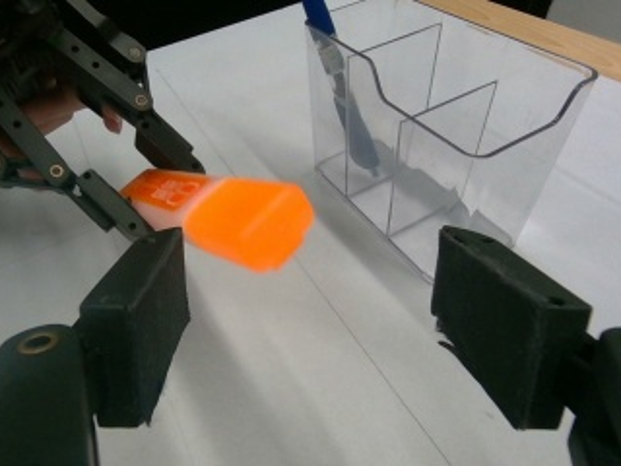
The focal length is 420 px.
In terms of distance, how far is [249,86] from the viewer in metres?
0.385

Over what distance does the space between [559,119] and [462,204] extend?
4.8cm

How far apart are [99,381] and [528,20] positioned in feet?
1.831

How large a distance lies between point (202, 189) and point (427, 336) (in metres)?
0.132

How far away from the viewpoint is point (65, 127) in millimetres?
357

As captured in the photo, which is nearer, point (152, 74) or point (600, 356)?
point (600, 356)

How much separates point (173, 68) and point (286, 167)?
0.206 m

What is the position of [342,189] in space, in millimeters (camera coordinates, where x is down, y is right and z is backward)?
(-28, 20, -276)

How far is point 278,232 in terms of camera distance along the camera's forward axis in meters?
0.121

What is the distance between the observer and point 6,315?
22.7 centimetres

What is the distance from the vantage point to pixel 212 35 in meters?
0.465

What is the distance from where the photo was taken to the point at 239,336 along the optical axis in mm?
213

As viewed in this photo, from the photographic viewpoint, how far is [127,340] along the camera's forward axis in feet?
0.217

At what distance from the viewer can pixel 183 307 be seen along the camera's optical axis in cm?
9.7

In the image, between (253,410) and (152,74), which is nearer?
(253,410)

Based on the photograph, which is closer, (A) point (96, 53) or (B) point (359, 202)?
(A) point (96, 53)

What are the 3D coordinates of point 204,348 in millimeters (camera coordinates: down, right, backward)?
(58, -54, -210)

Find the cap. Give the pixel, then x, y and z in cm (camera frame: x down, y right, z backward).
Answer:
(251, 228), at (-0.1, -1.7, -11.9)
